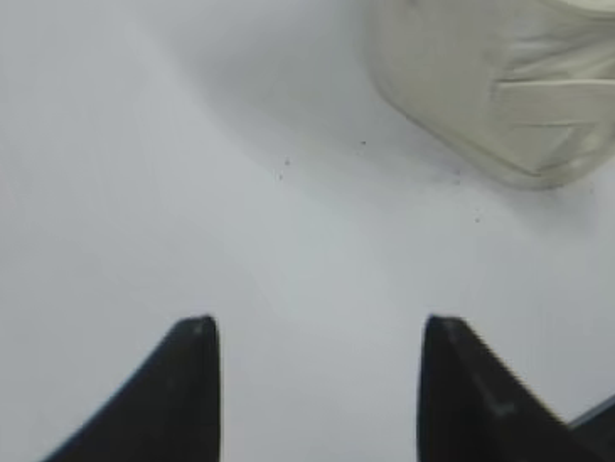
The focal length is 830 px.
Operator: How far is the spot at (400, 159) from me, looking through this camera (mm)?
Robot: About 460 millimeters from the camera.
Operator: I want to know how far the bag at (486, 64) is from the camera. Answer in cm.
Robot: It's about 38.8 centimeters away.
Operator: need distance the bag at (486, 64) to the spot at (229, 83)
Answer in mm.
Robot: Around 172 millimeters.
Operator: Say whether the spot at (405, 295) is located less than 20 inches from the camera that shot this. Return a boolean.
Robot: true
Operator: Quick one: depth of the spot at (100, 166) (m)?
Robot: Estimated at 0.460 meters.
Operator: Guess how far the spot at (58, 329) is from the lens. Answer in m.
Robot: Depth: 0.401 meters.
